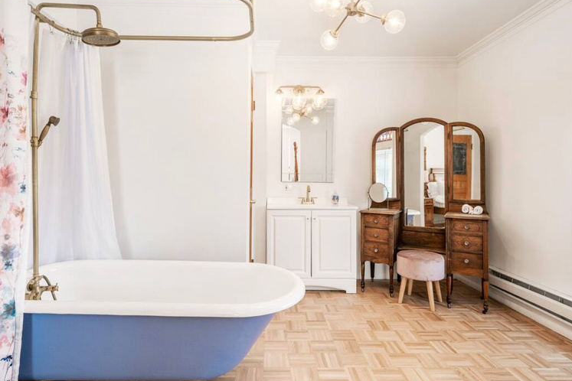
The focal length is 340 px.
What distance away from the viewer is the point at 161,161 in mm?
2498

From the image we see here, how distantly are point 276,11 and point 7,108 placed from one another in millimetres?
2052

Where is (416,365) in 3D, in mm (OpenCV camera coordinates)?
(826, 1100, 2210)

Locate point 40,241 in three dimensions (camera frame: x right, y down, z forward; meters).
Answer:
(-1.49, 0.31, 2.07)

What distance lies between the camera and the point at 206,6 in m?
2.48

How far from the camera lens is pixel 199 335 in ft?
5.28

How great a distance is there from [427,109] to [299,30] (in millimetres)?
1853

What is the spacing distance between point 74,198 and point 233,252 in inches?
43.4

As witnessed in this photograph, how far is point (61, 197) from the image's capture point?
2089mm

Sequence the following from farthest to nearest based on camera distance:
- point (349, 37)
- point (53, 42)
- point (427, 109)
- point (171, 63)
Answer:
1. point (427, 109)
2. point (349, 37)
3. point (171, 63)
4. point (53, 42)

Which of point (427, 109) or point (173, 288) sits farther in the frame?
point (427, 109)

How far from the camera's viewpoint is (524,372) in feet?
7.03

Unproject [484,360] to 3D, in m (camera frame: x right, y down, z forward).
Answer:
(1.28, 1.10, 2.27)

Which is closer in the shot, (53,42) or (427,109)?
(53,42)

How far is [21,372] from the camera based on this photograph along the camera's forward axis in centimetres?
164

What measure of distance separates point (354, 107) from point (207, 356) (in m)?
3.17

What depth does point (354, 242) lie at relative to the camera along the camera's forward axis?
11.8ft

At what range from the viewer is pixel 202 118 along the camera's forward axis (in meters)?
2.49

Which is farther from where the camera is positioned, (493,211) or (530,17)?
(493,211)

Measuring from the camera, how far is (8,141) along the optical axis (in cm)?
150

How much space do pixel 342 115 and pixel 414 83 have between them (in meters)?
0.94

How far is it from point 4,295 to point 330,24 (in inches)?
117

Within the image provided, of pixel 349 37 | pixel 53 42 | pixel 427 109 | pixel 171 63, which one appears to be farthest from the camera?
pixel 427 109
